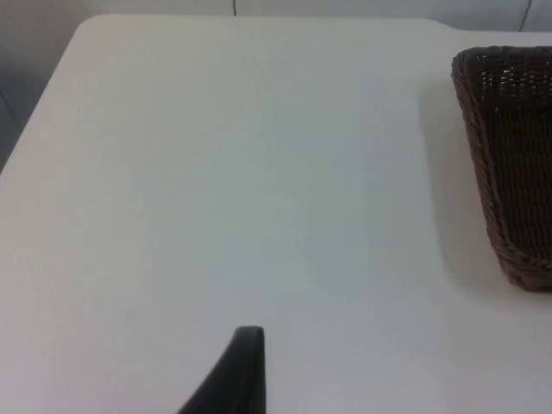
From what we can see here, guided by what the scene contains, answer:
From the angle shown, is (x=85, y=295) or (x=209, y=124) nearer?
(x=85, y=295)

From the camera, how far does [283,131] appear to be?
0.59 metres

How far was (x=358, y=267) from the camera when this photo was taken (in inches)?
18.57

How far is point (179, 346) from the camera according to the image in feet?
1.40

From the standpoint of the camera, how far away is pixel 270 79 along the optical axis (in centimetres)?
65.4

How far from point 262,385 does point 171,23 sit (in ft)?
2.26

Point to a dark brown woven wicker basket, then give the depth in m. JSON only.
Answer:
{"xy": [509, 164], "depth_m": 0.534}

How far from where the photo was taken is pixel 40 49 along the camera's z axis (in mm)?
777

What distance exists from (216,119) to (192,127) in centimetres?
2.9

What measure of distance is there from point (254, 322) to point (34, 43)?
57.8cm

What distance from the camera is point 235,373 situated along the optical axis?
123 mm

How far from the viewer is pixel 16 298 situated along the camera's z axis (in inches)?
18.12

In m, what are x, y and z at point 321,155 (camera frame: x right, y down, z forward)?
(0.045, -0.065, 0.564)

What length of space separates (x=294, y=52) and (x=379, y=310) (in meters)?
0.39

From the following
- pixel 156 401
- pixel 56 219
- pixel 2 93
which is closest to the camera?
pixel 156 401

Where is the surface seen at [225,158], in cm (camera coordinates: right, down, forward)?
(-5.8, -6.2, 56.5)

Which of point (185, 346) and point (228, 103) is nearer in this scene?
point (185, 346)

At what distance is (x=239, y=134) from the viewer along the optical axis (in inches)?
23.14

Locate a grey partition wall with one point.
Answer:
(52, 9)
